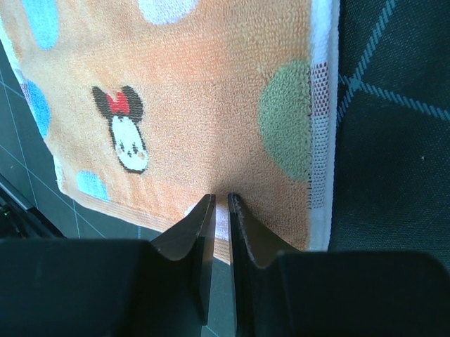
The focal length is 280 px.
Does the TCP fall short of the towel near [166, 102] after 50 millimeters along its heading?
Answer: nope
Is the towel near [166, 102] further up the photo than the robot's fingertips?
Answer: yep
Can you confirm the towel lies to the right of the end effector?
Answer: nope
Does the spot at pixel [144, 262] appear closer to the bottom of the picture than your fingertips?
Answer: yep
